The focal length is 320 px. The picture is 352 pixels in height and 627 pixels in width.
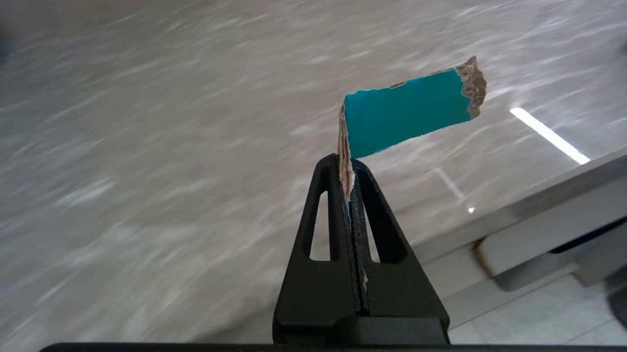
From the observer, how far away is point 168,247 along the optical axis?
0.707 feet

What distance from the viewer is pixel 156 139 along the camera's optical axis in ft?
0.98

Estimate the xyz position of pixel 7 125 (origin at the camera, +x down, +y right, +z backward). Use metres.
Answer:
(-0.063, -0.356, -0.364)

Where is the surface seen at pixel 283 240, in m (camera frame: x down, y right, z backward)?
(0.039, -0.020, -0.206)

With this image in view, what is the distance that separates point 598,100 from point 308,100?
232 millimetres

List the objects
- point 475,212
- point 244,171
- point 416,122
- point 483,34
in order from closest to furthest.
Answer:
point 416,122, point 475,212, point 244,171, point 483,34

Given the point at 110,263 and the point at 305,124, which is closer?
the point at 110,263

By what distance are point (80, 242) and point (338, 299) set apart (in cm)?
23.9

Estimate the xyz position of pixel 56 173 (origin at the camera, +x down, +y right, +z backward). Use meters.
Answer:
(-0.006, -0.238, -0.289)

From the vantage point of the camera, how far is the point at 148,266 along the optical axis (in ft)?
0.68

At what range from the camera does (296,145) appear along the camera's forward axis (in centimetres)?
26.1

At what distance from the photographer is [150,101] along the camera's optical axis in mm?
343

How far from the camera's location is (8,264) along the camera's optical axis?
0.750ft

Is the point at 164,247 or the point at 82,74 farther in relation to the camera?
the point at 82,74

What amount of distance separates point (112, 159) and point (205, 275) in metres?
0.17

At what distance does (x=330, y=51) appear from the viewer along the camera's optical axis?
0.35 m

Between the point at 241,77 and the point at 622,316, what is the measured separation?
3.820 feet

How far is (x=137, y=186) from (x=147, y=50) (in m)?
0.27

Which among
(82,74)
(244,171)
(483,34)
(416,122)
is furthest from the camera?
(82,74)

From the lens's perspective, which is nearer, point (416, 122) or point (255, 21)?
point (416, 122)

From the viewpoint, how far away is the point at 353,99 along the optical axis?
0.11 m

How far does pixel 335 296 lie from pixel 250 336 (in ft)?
0.43

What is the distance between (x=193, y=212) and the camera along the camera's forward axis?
232 millimetres
